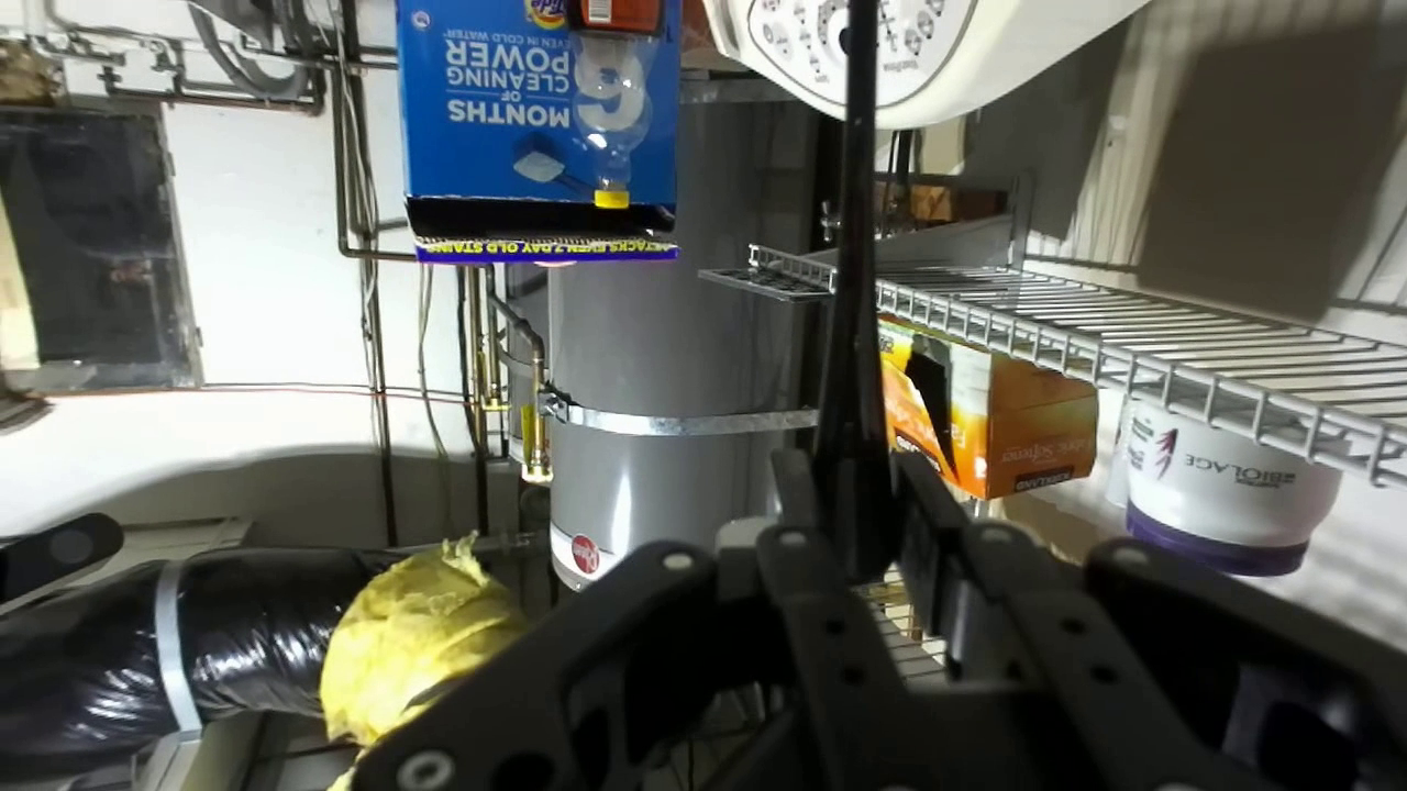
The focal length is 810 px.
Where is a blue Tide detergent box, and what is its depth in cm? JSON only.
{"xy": [540, 91], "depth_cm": 85.9}
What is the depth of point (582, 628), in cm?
10.4
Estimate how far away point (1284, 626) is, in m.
0.104
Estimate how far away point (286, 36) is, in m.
2.058
